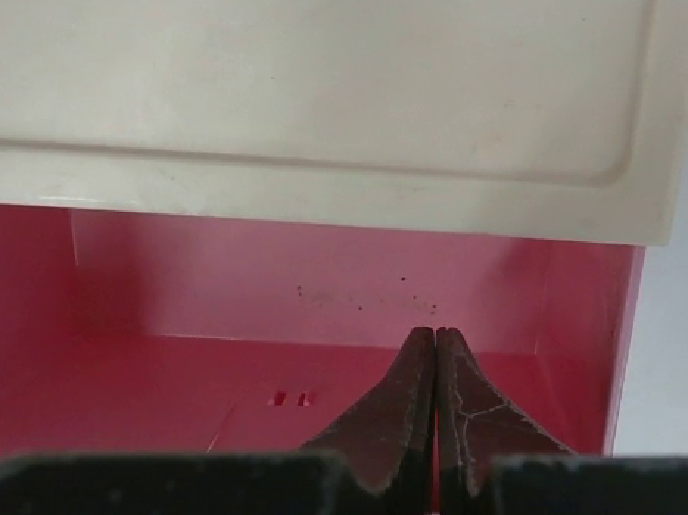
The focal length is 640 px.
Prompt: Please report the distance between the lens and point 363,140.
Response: 0.108 m.

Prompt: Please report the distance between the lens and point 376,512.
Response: 0.045 m.

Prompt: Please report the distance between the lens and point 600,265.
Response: 0.144 m.

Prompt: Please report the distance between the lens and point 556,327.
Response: 0.175 m.

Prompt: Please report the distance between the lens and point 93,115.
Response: 0.113 m.

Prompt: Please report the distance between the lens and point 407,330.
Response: 0.197 m.

